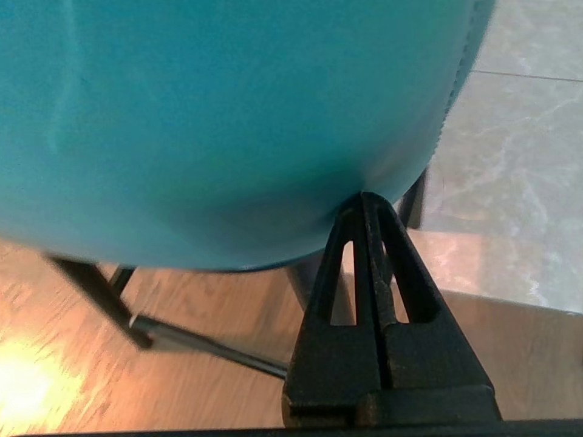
Could you estimate how far the point at x=521, y=409 is from the camera? Round it. Say it as you would aloud. Answer: fifty-six centimetres
Could you estimate how far the point at x=241, y=316 is from the camera? Round it. Say it as you would aloud. Answer: sixty-nine centimetres
Could you estimate how far the point at x=562, y=305 is from the camera? Round it. Say it as you would aloud. Answer: sixty-two centimetres
Could you estimate how far the point at x=169, y=419 is from the camera? Round it. Say it as you would aloud. Answer: sixty-three centimetres
Could you estimate how far the point at x=480, y=233 is from the camera? Round it. Say it as you would aloud. Answer: seventy centimetres
Could you estimate how far the point at x=117, y=402 is from the camera? Round it. Say it as you would aloud. Answer: sixty-five centimetres
Depth reading at the point at x=503, y=24? Round it. Say it as you would aloud. Answer: ninety-nine centimetres
